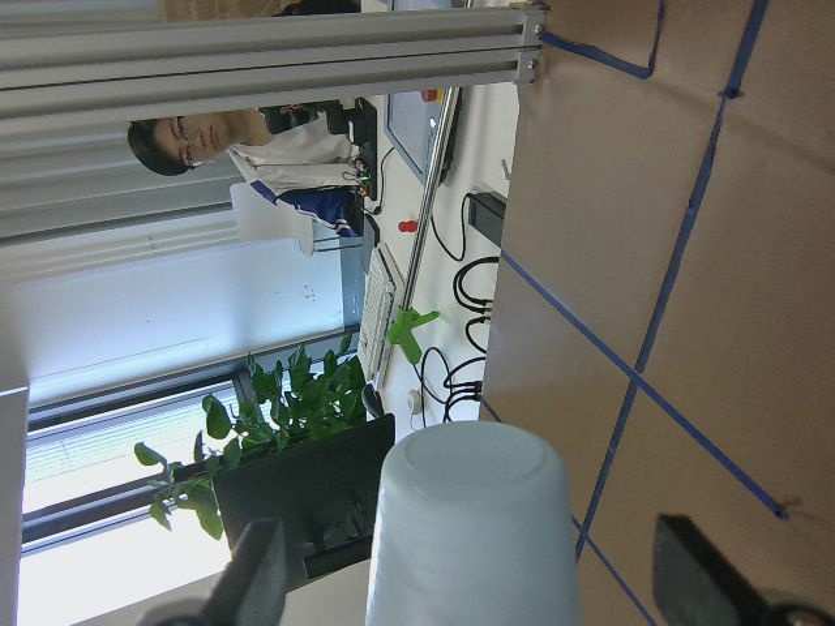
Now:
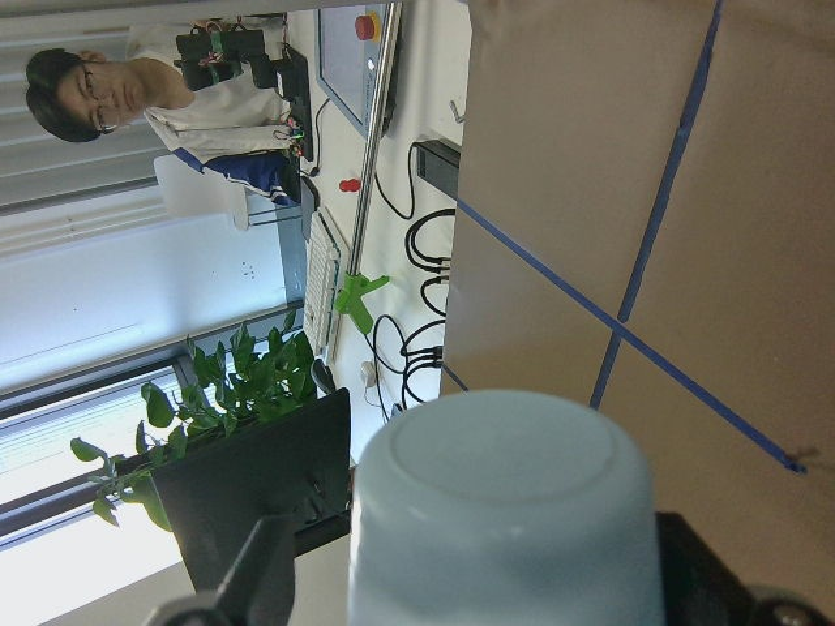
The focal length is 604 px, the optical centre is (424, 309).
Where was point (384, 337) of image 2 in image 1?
[431, 368]
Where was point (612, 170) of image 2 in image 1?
[633, 238]
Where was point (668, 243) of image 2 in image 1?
[678, 306]
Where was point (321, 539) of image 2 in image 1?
[360, 555]
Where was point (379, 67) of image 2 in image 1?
[439, 125]
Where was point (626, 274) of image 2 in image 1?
[643, 330]
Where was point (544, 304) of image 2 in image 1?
[573, 351]
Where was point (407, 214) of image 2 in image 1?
[458, 256]
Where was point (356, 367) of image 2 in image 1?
[404, 394]
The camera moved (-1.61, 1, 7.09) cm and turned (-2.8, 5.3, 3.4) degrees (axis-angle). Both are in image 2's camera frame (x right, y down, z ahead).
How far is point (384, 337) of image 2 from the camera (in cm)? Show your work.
In image 1: (431, 368)
Lens distortion: small
Without the rotation = (431, 368) rotated by (2.8, -5.3, -3.4) degrees = (378, 340)
Parallax in x = 378 − 384 = -6 px, too small to triangulate
Depth ≈ 113.8 cm
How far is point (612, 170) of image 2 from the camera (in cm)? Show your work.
In image 1: (633, 238)
Lens distortion: small
Without the rotation = (633, 238) rotated by (2.8, -5.3, -3.4) degrees = (568, 200)
Parallax in x = 568 − 612 = -44 px
Pixels from centre = 568 − 424 = 144 px
Depth = (focal length × move right − pixels from centre × move ahead) ÷ parallax = (604 × (-1.61) − 144 × 7.09) ÷ (-44) = (-972.44 − 1020.96) ÷ (-44) = -1993.4 ÷ (-44) = 45.3 cm
